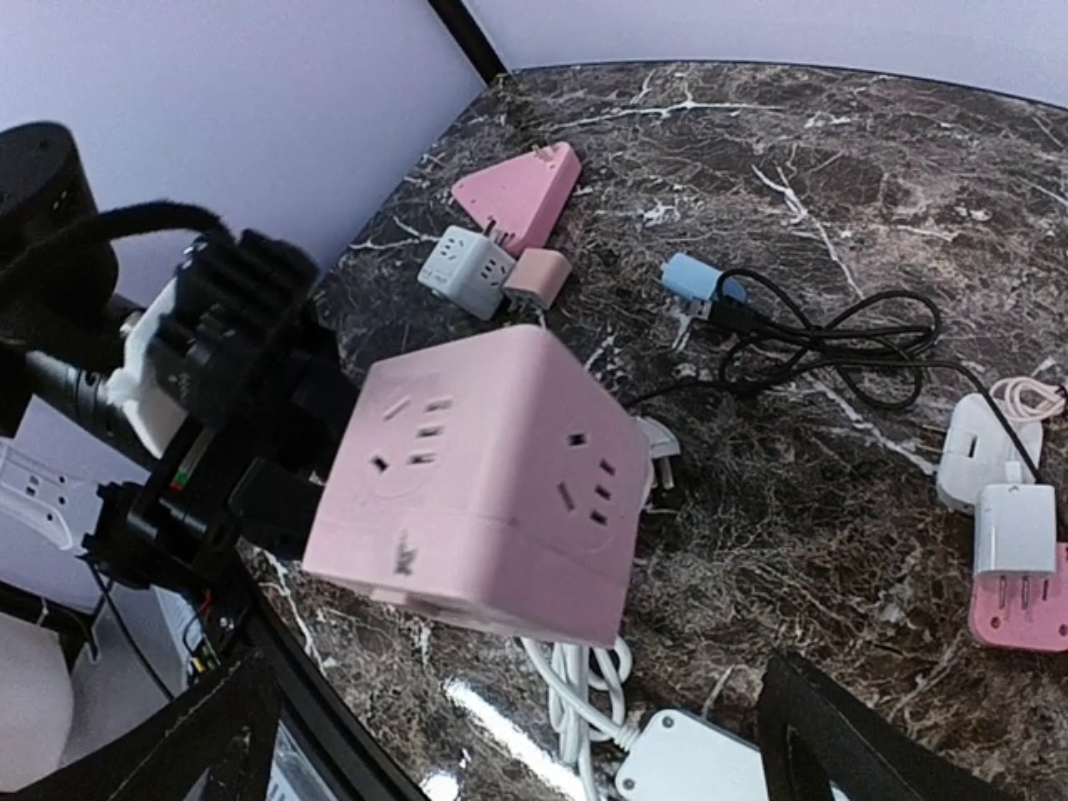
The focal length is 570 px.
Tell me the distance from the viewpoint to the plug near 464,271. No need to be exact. 0.45 meters from the camera.
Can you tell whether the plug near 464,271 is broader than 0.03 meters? yes
